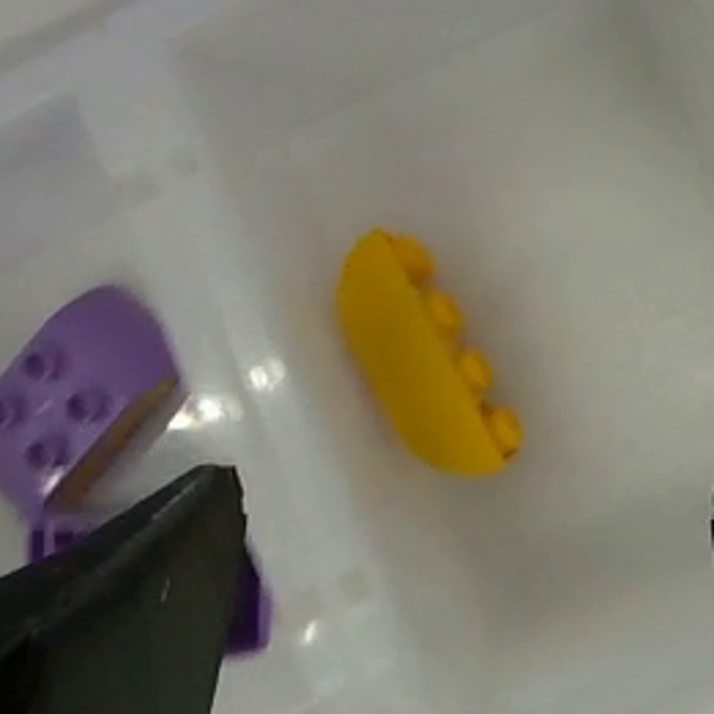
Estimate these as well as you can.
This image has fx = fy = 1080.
Sliding the purple brick near (94, 373) straight sideways out of the frame, which way is the longer trip, left or right?
Right

Two claims: the orange lego near (430, 384) is to the left of the purple brick near (94, 373), or the orange lego near (430, 384) is to the right of the purple brick near (94, 373), from the camera's view. Which direction appears in the false claim: left or right?
Left

